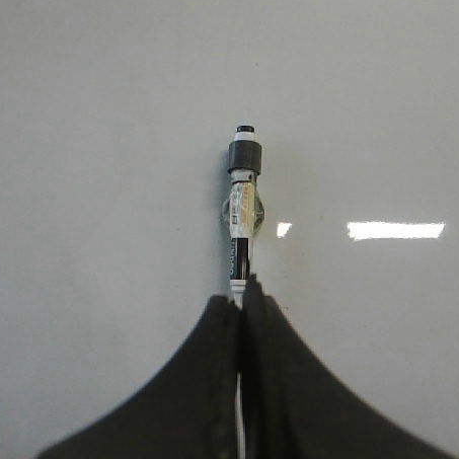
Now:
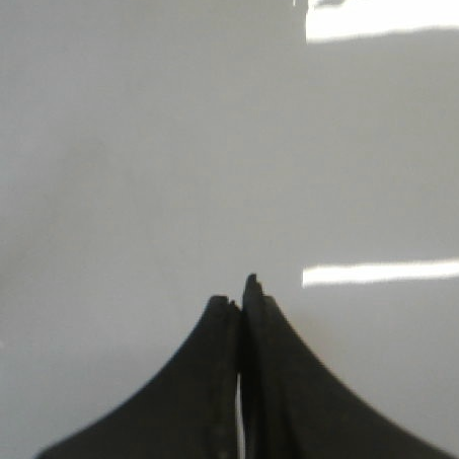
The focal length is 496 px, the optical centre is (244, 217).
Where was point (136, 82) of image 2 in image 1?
out of view
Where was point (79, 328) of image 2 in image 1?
[40, 145]
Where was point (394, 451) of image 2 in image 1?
on the gripper
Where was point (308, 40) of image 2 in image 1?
out of view
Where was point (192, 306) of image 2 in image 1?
[166, 130]
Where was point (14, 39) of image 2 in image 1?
out of view
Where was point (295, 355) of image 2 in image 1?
on the gripper
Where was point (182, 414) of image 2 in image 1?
on the gripper
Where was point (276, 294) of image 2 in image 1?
[260, 123]
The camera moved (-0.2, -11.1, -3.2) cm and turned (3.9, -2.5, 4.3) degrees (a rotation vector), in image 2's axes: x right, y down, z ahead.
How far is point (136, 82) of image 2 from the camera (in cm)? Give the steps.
Match in image 1: out of view, so can't triangulate
Depth by eye ~ 45.7 cm
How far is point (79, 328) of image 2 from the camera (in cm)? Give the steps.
Match in image 1: (40, 145)
Lens distortion: small
Corrected for the turn = (40, 145) rotated by (-3.9, 2.5, -4.3) degrees = (63, 194)
Shift in y = 194 - 328 = -134 px
Pixels from centre = 194 - 217 = -23 px
Depth = (focal length * move down - pixels from centre * move ahead) / shift = (496 * (-11.1) - (-23) * (-3.2)) / (-134) = (-5505.6 - 73.6) / (-134) = -5579.2 / (-134) = 41.6 cm
